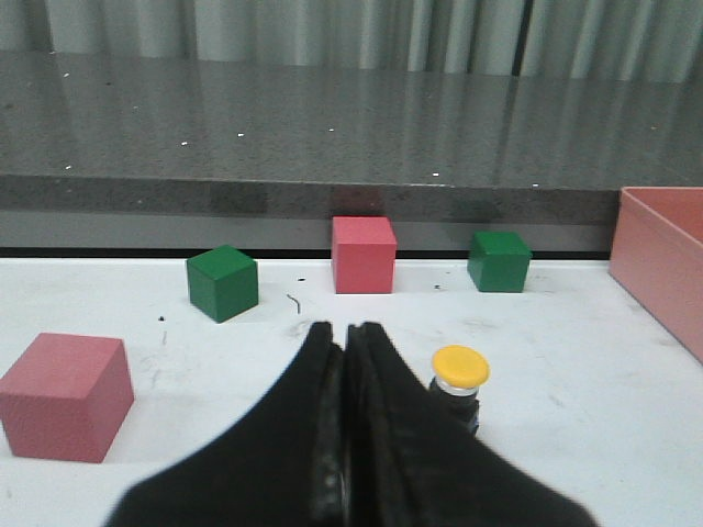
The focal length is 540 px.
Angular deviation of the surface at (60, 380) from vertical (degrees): 88
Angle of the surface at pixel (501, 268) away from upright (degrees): 0
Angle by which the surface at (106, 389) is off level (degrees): 88
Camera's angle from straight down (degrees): 61
